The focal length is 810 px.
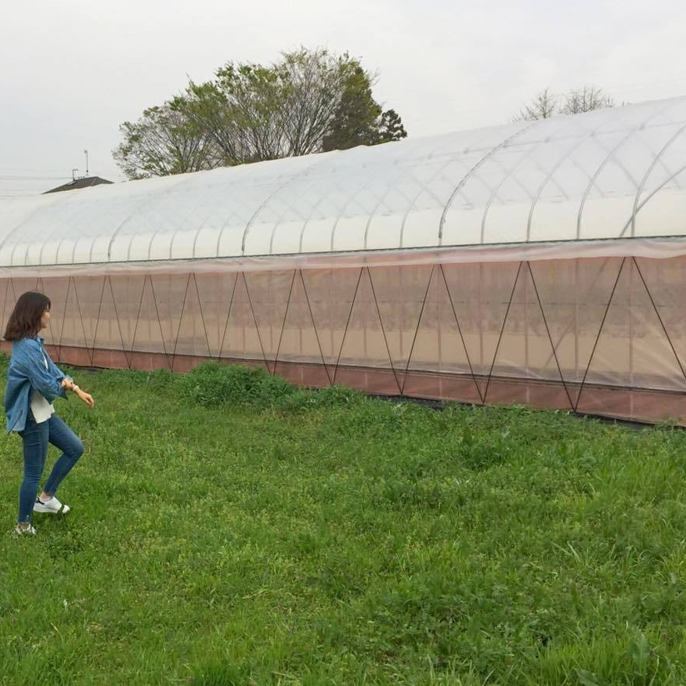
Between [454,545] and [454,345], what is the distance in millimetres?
6512

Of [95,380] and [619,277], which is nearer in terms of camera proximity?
[619,277]

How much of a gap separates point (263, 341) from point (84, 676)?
10.3 metres

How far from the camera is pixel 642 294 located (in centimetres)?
1038

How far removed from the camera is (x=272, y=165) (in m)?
17.1

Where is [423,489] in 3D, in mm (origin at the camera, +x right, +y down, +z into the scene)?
(686, 1257, 6943)

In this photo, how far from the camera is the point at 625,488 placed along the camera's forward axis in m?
6.81

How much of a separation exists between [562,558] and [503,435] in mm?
3090

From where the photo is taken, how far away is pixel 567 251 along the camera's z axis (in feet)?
35.5

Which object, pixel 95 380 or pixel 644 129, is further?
pixel 95 380

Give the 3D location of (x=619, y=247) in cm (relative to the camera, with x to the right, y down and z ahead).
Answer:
(348, -121, 1034)

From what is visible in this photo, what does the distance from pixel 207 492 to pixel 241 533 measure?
4.03ft

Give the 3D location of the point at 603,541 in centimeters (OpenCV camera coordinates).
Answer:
(182, 139, 570)

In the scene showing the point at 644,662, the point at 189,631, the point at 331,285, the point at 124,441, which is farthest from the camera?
the point at 331,285

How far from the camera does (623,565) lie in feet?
17.8

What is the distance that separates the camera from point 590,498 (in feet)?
22.1

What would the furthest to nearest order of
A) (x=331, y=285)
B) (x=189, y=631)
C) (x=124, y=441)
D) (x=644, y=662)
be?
(x=331, y=285)
(x=124, y=441)
(x=189, y=631)
(x=644, y=662)

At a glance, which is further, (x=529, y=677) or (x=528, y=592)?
(x=528, y=592)

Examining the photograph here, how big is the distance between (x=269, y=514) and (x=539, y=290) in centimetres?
589

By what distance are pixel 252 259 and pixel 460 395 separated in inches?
188

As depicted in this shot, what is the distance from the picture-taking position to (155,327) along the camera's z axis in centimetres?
1653

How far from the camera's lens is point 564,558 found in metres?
5.54

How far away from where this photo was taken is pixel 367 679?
14.0 feet
